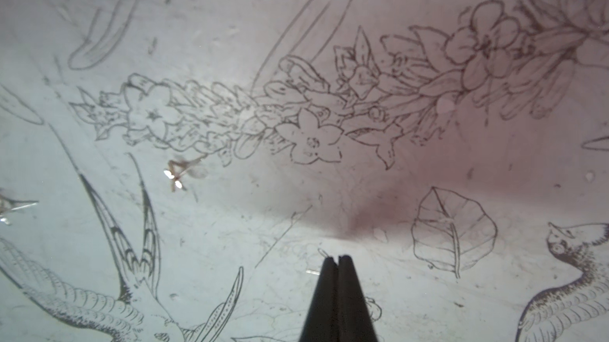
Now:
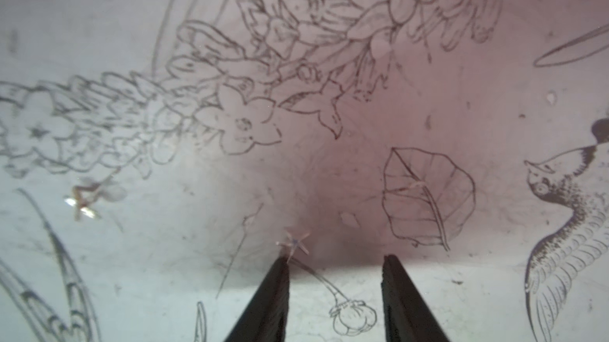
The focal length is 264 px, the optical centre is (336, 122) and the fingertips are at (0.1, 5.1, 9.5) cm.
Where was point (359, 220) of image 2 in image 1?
[387, 236]
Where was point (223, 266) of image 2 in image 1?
[267, 245]
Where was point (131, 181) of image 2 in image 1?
[213, 166]
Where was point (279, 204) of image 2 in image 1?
[325, 209]
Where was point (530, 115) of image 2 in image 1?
[565, 186]
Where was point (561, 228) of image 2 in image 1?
[567, 285]
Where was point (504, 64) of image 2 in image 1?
[553, 140]
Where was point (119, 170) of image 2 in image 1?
[206, 156]
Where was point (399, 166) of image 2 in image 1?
[434, 202]
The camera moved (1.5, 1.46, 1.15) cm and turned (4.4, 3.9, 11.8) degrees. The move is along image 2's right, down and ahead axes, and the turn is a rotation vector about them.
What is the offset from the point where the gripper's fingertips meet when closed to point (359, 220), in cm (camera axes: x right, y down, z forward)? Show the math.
Match in image 1: (387, 236)
Lens distortion: small
Corrected for the turn = (387, 236) rotated by (-4.4, -3.9, -11.8) degrees = (395, 247)
Parallax in x = 395 - 359 = 36 px
Pixels from centre = 395 - 336 = 59 px
Depth = (focal length * move right - pixels from centre * move ahead) / parallax = (264 * 1.5 - 59 * 1.15) / 36 = (396 - 67.85) / 36 = 328.15 / 36 = 9.1 cm
Right of the camera: about 0.8 cm
Down from the camera: about 3.2 cm
From the fingertips = (right, down, depth) - fingertips = (0.8, 3.2, 9.1) - (0.1, 5.1, 9.5) = (0.7, -1.9, -0.4) cm
Would closing now pinch that exact spot? no
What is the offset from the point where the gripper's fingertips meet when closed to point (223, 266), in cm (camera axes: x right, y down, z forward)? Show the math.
Match in image 1: (267, 245)
Lens distortion: small
Corrected for the turn = (267, 245) rotated by (-4.4, -3.9, -11.8) degrees = (275, 287)
Parallax in x = 275 - 223 = 52 px
Pixels from centre = 275 - 336 = -61 px
Depth = (focal length * move right - pixels from centre * move ahead) / parallax = (264 * 1.5 - (-61) * 1.15) / 52 = (396 - (-70.15)) / 52 = 466.15 / 52 = 9.0 cm
Right of the camera: about -3.8 cm
Down from the camera: about 4.6 cm
From the fingertips = (right, down, depth) - fingertips = (-3.8, 4.6, 9.0) - (0.1, 5.1, 9.5) = (-3.9, -0.5, -0.5) cm
Would closing now pinch that exact spot? maybe
